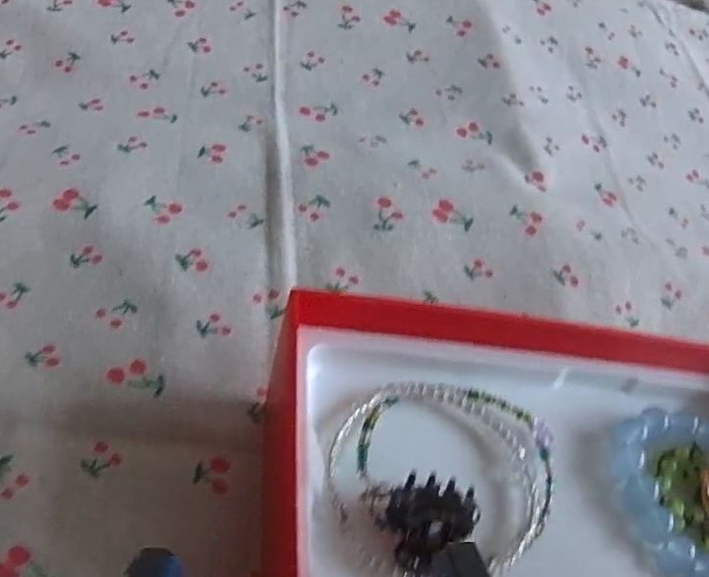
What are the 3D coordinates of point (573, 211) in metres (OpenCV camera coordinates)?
(0.105, -0.038, 0.333)

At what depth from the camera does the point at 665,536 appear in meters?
0.192

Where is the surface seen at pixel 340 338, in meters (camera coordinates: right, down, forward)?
(-0.004, 0.015, 0.212)

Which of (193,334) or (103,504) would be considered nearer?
(103,504)

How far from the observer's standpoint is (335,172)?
31.5 centimetres

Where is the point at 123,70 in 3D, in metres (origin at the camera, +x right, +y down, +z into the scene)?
(-0.114, -0.112, 0.337)

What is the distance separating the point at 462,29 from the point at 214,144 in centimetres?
17.4

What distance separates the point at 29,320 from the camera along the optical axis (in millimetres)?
233

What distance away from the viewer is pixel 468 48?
1.286ft

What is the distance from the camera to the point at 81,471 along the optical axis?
0.199 m

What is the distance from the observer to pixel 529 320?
0.716 ft

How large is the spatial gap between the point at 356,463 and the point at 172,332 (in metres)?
0.089

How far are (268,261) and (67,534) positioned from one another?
0.430ft

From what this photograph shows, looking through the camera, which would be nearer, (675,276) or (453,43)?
(675,276)

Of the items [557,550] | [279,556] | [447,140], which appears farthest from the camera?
[447,140]

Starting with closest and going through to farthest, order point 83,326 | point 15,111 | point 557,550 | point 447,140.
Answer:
point 557,550
point 83,326
point 15,111
point 447,140

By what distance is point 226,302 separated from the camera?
25.8 cm

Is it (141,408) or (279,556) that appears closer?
(279,556)

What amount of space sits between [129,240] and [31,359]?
0.209 feet

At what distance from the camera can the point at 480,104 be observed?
37.3 cm

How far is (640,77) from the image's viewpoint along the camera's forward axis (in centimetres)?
43.1

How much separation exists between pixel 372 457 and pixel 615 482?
80mm
